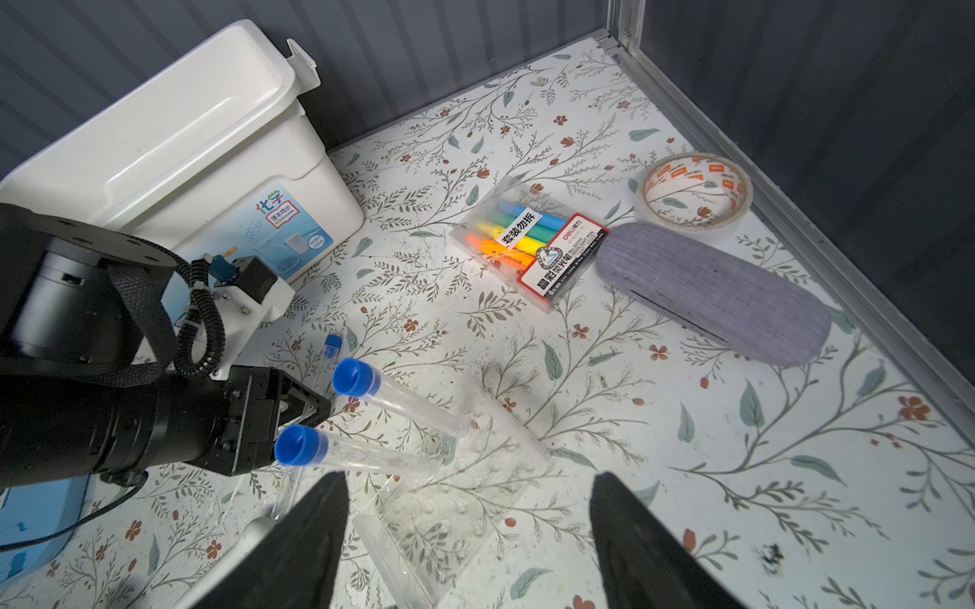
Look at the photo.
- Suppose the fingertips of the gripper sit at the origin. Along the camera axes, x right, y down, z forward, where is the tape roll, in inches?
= (8.7, -5.8, 9.4)
